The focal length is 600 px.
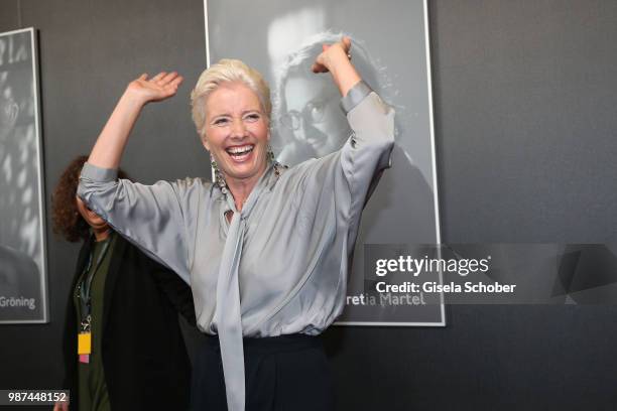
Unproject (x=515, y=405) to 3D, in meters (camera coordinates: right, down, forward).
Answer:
(0.84, 0.82, 2.46)

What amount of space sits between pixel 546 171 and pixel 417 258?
62 centimetres

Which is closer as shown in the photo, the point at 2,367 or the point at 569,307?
the point at 569,307

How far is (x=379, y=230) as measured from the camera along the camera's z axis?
8.48 feet

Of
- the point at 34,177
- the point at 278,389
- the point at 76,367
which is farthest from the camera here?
the point at 34,177

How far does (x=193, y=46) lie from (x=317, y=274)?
5.91 feet

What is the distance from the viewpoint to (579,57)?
239 centimetres

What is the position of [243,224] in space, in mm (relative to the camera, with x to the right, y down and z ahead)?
(-169, 48, 1566)

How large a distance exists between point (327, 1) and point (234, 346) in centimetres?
174

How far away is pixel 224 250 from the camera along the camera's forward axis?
60.6 inches

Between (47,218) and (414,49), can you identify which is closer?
(414,49)

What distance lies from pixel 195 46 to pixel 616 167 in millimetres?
1952

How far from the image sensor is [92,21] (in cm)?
313

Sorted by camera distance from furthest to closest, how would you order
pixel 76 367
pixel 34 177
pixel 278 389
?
1. pixel 34 177
2. pixel 76 367
3. pixel 278 389

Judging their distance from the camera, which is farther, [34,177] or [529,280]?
[34,177]

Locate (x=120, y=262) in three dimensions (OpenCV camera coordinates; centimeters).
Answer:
(-73, 22, 234)

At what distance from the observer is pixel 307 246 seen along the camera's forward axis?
154 cm

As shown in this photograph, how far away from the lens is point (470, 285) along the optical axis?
251cm

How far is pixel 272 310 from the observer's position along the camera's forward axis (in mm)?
1500

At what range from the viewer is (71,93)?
317 centimetres

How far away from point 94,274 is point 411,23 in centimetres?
166

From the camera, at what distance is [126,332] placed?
226cm

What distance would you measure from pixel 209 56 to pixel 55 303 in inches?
60.4
